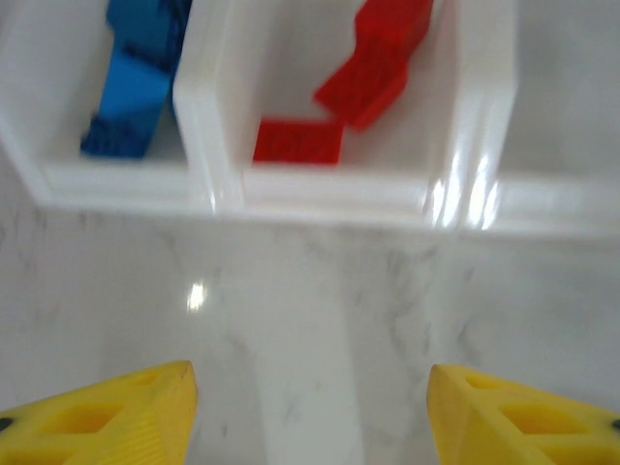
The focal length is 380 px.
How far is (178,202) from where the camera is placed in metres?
0.206

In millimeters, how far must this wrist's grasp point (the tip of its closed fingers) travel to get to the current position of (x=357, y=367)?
115

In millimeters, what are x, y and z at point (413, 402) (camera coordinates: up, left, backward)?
(-84, -52, -191)

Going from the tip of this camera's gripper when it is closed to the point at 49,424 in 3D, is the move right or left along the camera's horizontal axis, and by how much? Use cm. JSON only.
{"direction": "left", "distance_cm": 4.5}

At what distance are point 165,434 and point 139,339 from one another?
167mm

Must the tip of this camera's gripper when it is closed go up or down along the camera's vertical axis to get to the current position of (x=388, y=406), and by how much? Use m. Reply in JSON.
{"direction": "down", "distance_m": 0.051}

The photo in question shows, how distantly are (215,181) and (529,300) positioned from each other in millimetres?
171

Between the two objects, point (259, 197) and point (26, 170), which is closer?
point (259, 197)

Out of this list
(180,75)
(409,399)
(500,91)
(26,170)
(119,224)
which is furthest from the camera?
(119,224)

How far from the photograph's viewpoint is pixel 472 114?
5.83 inches

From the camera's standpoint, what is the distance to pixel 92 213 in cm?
25.5

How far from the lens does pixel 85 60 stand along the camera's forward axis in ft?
0.814

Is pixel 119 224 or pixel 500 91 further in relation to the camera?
pixel 119 224

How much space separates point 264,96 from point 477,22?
12.5cm

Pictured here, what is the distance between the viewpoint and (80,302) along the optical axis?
239mm

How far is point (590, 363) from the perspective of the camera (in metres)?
0.182

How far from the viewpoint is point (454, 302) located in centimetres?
20.0

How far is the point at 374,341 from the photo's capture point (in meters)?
0.202

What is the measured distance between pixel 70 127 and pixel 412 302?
0.234 metres

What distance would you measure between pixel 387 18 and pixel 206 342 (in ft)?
0.689

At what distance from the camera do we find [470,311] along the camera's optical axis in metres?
0.198

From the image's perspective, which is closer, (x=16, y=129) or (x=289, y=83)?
(x=16, y=129)

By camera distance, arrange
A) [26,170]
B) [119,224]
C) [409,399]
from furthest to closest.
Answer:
[119,224] → [26,170] → [409,399]

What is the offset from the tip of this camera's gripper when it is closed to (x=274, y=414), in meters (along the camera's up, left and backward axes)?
(-0.059, 0.019, -0.108)

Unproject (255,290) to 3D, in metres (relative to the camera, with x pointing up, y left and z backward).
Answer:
(-0.032, 0.032, -0.221)

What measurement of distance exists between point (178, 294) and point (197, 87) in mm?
122

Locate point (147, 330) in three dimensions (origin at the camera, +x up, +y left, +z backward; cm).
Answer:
(-5.7, 9.7, -22.6)
